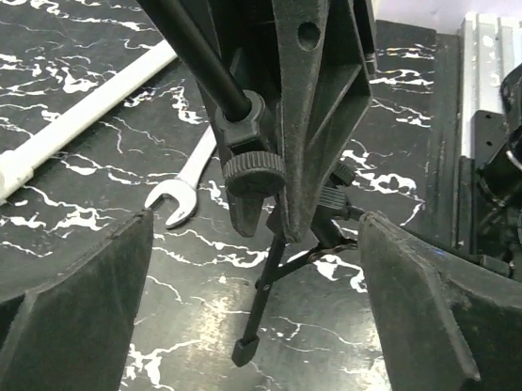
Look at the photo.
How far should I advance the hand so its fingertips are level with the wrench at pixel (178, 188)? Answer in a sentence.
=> Looking down the gripper's axis, the fingertips are behind the wrench at pixel (178, 188) by 157mm.
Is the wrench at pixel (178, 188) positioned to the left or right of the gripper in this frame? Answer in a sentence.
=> To grasp the wrench at pixel (178, 188), the jaws have to slide left.
